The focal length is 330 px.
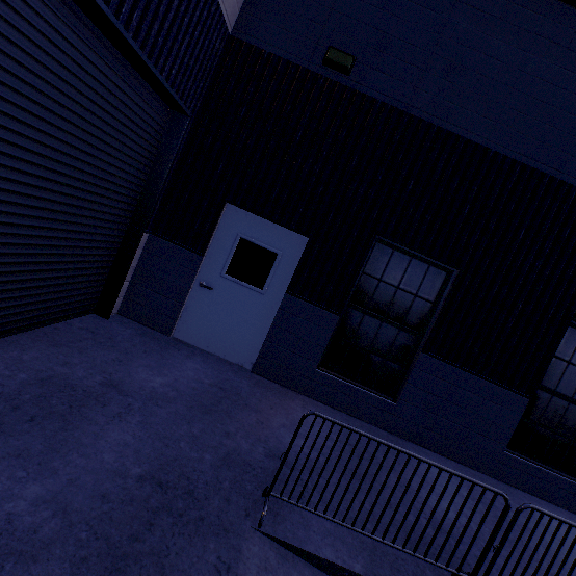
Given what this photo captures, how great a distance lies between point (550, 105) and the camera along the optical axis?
202 inches

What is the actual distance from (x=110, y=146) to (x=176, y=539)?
4.14 meters

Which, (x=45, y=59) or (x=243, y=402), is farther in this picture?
(x=243, y=402)

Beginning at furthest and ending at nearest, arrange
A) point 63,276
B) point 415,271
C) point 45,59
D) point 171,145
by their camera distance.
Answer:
point 415,271 → point 171,145 → point 63,276 → point 45,59

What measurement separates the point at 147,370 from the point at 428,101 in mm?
5869

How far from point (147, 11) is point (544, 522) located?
8445 mm

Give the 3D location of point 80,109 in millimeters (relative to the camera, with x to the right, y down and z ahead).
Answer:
(-2151, -1855, 3434)

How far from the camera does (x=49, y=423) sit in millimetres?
2954

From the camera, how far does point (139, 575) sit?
213 centimetres

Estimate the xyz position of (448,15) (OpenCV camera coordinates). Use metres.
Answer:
(2.57, -4.37, 5.08)

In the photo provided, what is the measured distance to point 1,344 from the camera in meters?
3.71

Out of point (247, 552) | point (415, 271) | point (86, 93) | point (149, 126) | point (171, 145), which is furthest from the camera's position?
point (415, 271)

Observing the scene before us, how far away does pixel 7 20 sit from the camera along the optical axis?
246 cm

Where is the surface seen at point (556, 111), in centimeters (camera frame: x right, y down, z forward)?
(433, -284, 514)

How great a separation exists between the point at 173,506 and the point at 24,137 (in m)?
3.41

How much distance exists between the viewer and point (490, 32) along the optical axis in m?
5.07

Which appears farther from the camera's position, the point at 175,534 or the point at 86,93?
the point at 86,93

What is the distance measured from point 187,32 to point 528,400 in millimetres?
7611

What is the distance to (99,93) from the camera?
3563mm

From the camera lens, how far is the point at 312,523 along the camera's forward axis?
3.10 m

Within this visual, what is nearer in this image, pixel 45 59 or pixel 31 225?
pixel 45 59

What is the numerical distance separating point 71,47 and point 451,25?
543 centimetres

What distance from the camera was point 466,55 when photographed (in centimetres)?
512
